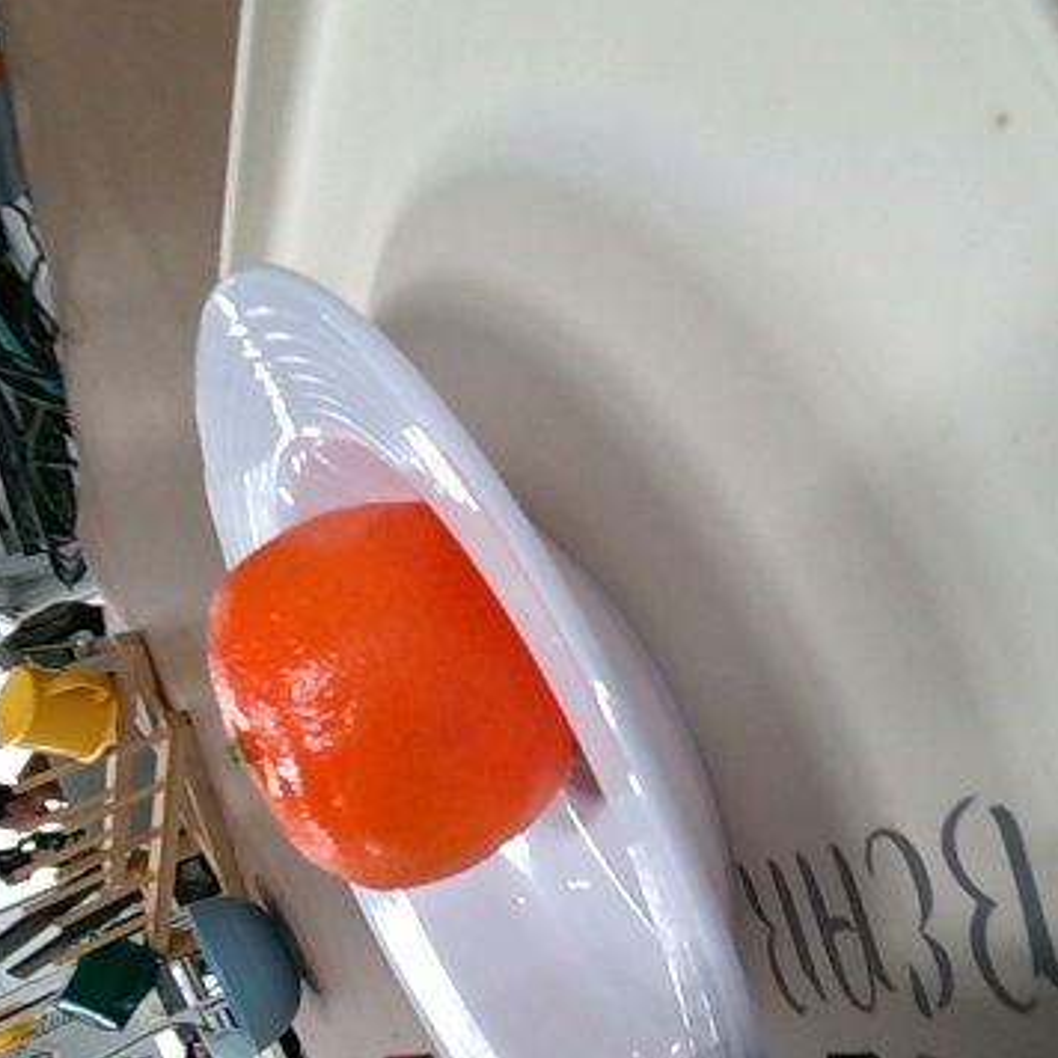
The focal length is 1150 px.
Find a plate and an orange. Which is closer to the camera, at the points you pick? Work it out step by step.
Plate: pixel (569, 970), depth ≈ 27.6 cm
Orange: pixel (390, 711), depth ≈ 19.6 cm
Comparison: 19.6 < 27.6
Answer: orange
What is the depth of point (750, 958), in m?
0.221
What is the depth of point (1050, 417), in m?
0.113
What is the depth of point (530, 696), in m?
0.208
